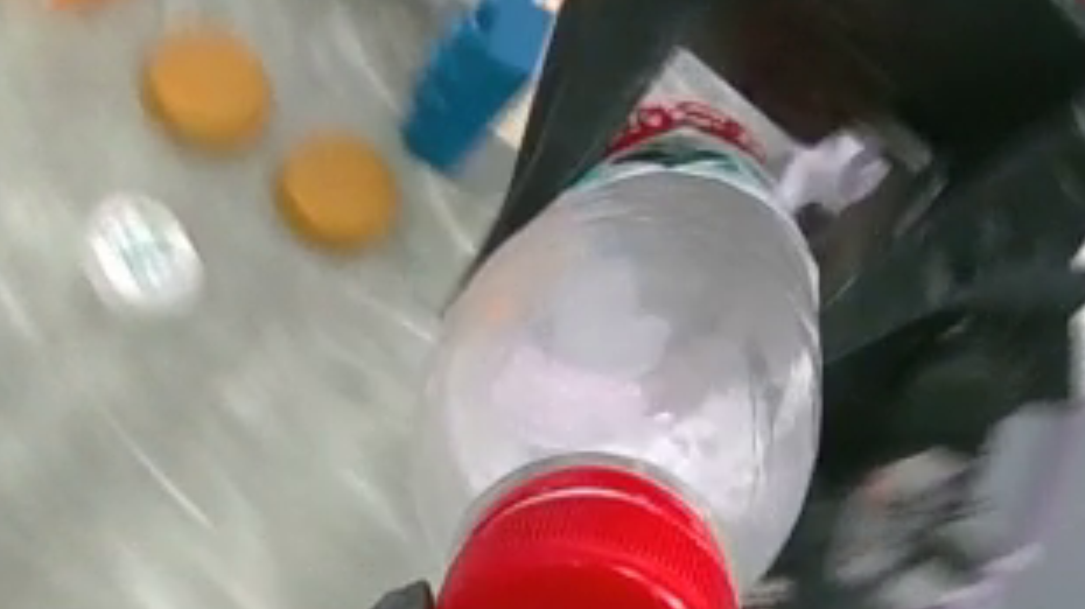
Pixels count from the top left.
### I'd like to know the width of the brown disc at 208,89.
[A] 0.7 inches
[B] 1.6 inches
B

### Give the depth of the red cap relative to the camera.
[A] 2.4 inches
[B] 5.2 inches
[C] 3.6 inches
B

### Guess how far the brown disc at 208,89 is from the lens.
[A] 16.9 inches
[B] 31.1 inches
A

